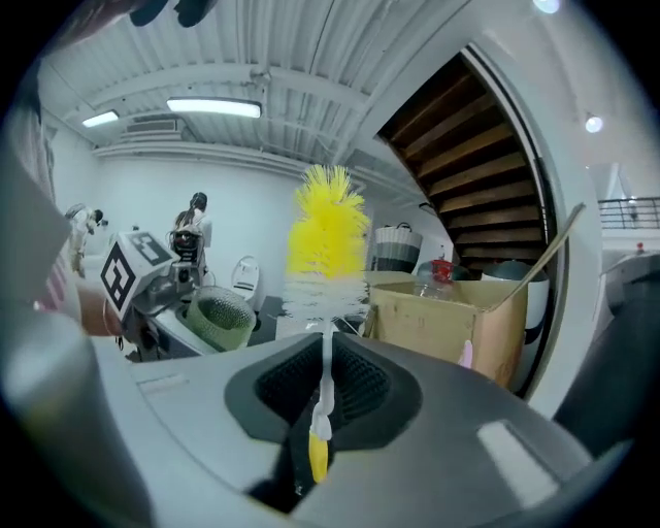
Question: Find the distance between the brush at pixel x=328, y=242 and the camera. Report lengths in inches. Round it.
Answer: 4

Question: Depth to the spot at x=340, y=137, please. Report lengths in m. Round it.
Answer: 1.76

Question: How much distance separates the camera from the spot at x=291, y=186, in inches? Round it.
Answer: 100

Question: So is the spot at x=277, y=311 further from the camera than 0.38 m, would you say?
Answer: Yep.

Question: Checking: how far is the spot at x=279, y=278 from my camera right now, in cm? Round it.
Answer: 243

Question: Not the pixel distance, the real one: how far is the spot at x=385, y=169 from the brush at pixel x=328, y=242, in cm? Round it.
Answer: 263

